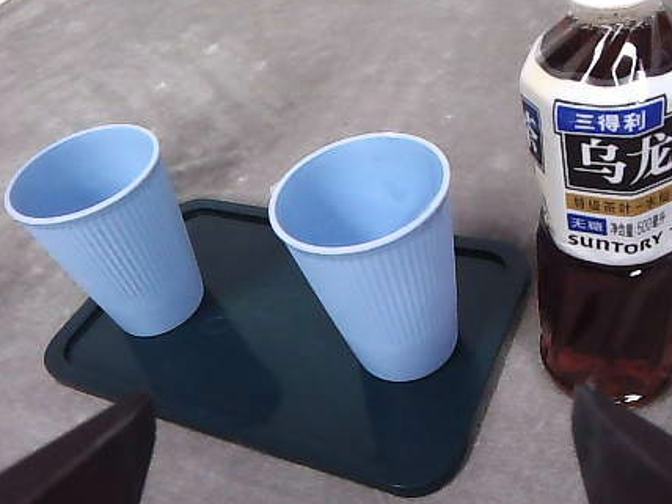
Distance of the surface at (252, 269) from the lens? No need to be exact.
0.46 metres
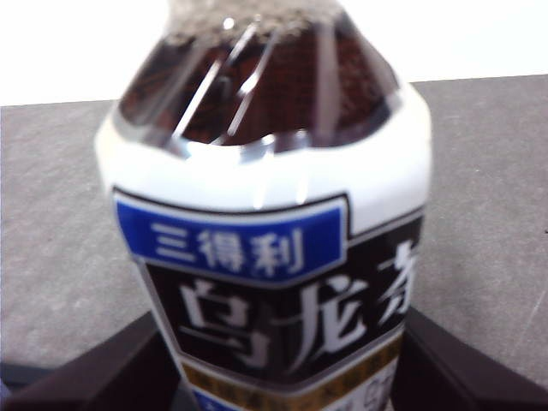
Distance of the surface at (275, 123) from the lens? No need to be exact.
0.06 metres
